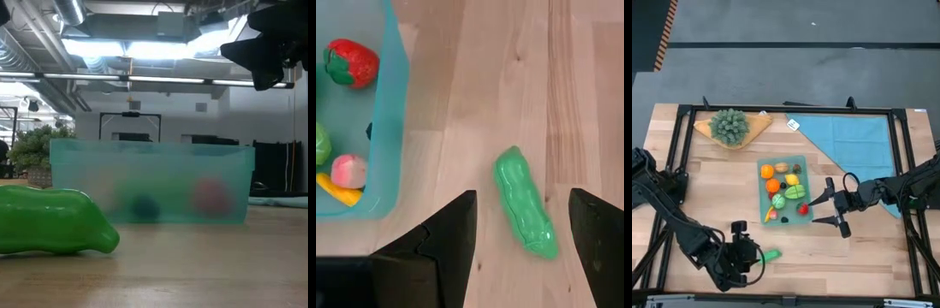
[request] The pod near <525, 203> and the surface at <469, 20>: distance?
[reply] 22 cm
[request] Give the depth of the pod near <525, 203> relative to the camera.
[reply] 19 cm
[request] Find the depth of the surface at <386, 188>.
[reply] 22 cm
